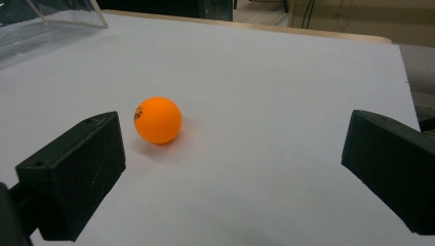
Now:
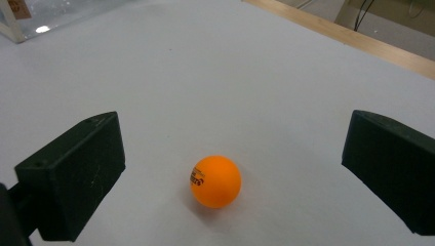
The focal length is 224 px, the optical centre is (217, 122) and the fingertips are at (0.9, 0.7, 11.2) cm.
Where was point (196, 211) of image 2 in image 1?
[144, 152]
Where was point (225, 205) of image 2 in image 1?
[170, 141]
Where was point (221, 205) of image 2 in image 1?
[165, 139]
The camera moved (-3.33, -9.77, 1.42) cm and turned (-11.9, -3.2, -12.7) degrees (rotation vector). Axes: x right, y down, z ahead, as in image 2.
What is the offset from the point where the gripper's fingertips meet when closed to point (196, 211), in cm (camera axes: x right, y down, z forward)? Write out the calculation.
In image 1: (144, 152)
Lens distortion: small
Corrected for the turn = (144, 152) rotated by (11.9, 3.2, 12.7) degrees = (158, 90)
Shift in y = 90 - 211 = -121 px
Pixels from centre = 90 - 122 = -32 px
Depth = (focal length * move down - pixels from centre * move ahead) / shift = (224 * (-9.77) - (-32) * 1.42) / (-121) = (-2188.48 - (-45.44)) / (-121) = -2143.04 / (-121) = 17.7 cm
Right of the camera = (x - centre x) * depth / focal length = (196 - 217) * 17.7 / 224 = -1.7 cm
Down from the camera = (y - centre y) * depth / focal length = (211 - 122) * 17.7 / 224 = 7.0 cm
Offset = (right, down, depth) - fingertips = (-1.7, 7.0, 17.7) - (0.9, 0.7, 11.2) = (-2.6, 6.3, 6.5) cm
Would closing now pinch that exact spot? no
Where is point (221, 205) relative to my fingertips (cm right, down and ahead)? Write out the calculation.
In image 1: (165, 139)
Lens distortion: small
Corrected for the turn = (165, 139) rotated by (11.9, 3.2, 12.7) degrees = (180, 82)
Shift in y = 82 - 205 = -123 px
Pixels from centre = 82 - 122 = -40 px
Depth = (focal length * move down - pixels from centre * move ahead) / shift = (224 * (-9.77) - (-40) * 1.42) / (-123) = (-2188.48 - (-56.8)) / (-123) = -2131.68 / (-123) = 17.3 cm
Right of the camera = (x - centre x) * depth / focal length = (221 - 217) * 17.3 / 224 = 0.3 cm
Down from the camera = (y - centre y) * depth / focal length = (205 - 122) * 17.3 / 224 = 6.4 cm
Offset = (right, down, depth) - fingertips = (0.3, 6.4, 17.3) - (0.9, 0.7, 11.2) = (-0.6, 5.7, 6.1) cm
Would closing now pinch that exact spot? no
